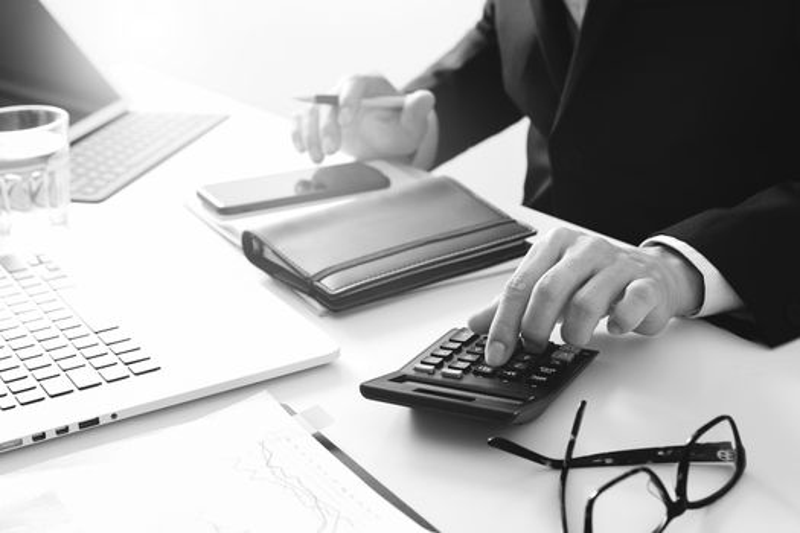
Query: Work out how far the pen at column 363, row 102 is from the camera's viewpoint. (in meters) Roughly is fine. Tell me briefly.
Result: Maybe 1.4 metres.
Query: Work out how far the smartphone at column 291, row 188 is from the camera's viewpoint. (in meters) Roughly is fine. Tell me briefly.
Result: Maybe 1.3 metres.
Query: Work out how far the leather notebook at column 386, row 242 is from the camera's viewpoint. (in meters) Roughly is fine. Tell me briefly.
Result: Maybe 1.1 metres.
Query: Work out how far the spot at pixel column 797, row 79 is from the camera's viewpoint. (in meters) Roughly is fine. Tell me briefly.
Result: Maybe 1.3 metres.
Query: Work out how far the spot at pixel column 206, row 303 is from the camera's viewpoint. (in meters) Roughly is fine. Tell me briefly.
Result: Maybe 1.1 metres.
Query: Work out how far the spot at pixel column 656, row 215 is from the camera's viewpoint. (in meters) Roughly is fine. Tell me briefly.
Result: Maybe 1.4 metres.
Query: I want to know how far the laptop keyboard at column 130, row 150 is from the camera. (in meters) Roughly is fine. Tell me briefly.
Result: About 1.4 metres from the camera.
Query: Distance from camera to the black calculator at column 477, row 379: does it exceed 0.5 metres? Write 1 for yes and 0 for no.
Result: 1
